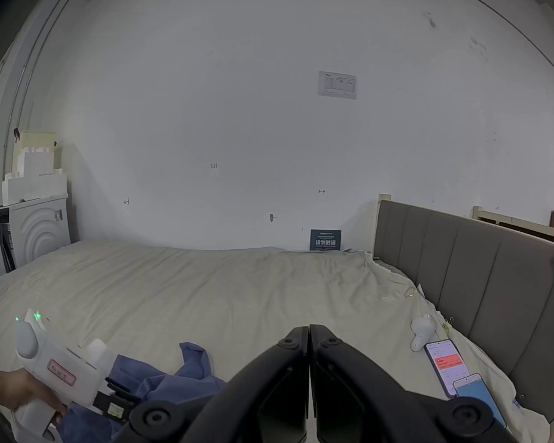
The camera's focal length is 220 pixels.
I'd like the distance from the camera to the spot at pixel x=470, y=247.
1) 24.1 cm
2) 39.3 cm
2)
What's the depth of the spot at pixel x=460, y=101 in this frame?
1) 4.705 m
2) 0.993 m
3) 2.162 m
2)
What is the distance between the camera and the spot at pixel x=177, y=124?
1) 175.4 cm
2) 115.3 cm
2)
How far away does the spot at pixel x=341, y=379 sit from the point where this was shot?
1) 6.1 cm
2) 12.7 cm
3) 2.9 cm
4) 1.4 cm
1)
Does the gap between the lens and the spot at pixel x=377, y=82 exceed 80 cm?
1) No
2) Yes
2)
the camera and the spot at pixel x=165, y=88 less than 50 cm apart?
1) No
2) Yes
1)
